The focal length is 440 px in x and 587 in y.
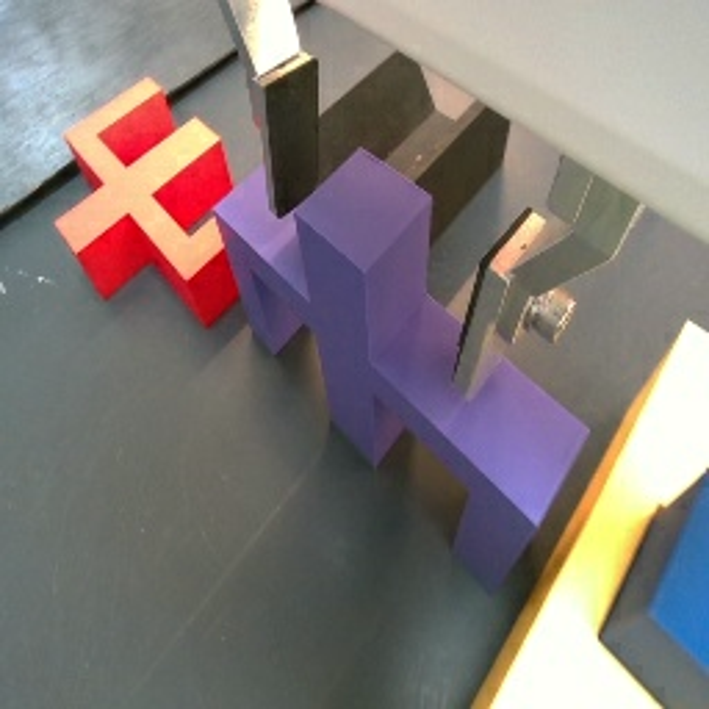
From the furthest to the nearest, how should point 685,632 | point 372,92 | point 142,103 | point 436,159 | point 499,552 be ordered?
1. point 142,103
2. point 372,92
3. point 436,159
4. point 499,552
5. point 685,632

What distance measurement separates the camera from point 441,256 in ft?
0.84

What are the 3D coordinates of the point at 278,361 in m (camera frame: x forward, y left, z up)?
(0.232, 0.036, -0.002)

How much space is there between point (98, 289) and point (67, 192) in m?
0.10

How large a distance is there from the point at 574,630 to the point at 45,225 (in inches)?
13.67

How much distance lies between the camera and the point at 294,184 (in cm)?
17.3

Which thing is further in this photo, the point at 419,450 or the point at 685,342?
the point at 419,450

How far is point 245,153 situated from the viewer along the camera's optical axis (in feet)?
1.03

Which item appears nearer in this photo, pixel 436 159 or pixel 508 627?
pixel 508 627

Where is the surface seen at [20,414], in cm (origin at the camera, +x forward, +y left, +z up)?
(23.0, 17.4, -2.3)

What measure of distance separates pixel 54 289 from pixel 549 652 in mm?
298

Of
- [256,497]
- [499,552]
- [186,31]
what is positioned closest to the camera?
[499,552]

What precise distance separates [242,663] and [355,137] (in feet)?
0.75

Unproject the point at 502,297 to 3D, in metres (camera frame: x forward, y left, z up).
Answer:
(0.115, -0.042, 0.012)

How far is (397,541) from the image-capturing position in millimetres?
186

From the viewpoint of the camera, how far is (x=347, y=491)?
0.20 metres

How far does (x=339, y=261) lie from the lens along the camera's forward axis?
12.7 centimetres

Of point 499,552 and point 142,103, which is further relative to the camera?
point 142,103

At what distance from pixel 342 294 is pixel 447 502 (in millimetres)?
95

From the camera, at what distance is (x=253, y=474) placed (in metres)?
0.20

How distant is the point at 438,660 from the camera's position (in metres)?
0.17

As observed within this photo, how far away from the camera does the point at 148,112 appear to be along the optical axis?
1.002 feet

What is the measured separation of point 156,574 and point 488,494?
5.66 inches
